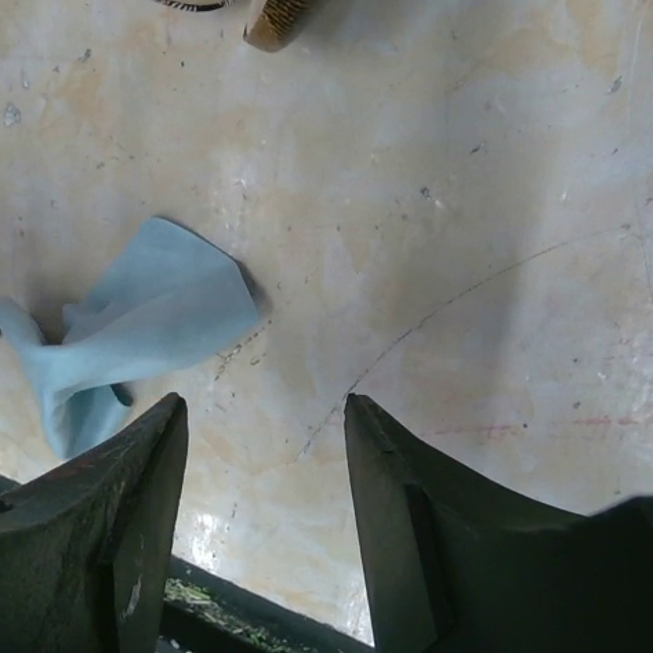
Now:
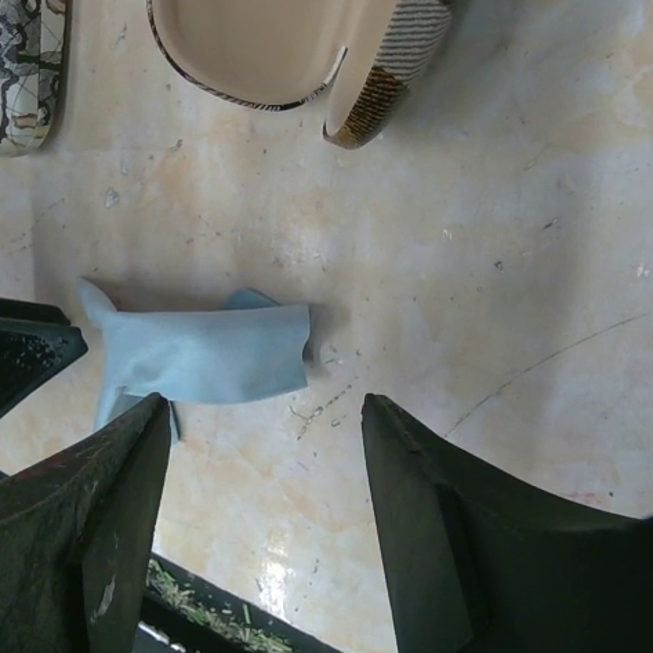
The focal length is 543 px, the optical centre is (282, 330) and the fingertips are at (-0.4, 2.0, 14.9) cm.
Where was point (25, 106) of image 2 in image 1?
out of view
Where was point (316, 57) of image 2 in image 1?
out of view
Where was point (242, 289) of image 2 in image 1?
[157, 218]
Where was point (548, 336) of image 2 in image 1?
[471, 266]
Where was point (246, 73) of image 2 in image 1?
out of view
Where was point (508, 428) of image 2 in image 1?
[429, 363]
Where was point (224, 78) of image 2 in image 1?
out of view
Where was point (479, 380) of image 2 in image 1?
[401, 313]
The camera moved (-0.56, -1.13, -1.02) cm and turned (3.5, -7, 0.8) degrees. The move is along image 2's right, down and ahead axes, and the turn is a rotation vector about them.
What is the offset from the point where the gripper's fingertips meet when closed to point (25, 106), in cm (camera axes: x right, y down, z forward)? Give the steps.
Match in image 1: out of view, so can't triangulate
Depth by eye ≈ 22.3 cm
Right of the camera ≈ -10.7 cm
Down from the camera ≈ -9.3 cm
From the fingertips = (right, down, depth) − fingertips = (-10.7, -9.3, 22.3) − (-0.4, 2.0, 14.9) = (-10.3, -11.3, 7.4) cm
Is that point where the fingertips would close? no
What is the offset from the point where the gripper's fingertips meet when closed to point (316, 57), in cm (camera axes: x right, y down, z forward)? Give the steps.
Match in image 1: out of view, so can't triangulate
Depth by eye ≈ 17.1 cm
Right of the camera = (x − centre x) × depth ÷ focal length = (316 − 282) × 17.1 ÷ 543 = 1.1 cm
Down from the camera = (y − centre y) × depth ÷ focal length = (57 − 330) × 17.1 ÷ 543 = -8.6 cm
From the fingertips = (right, down, depth) − fingertips = (1.1, -8.6, 17.1) − (-0.4, 2.0, 14.9) = (1.5, -10.6, 2.2) cm
Is that point where the fingertips would close? no
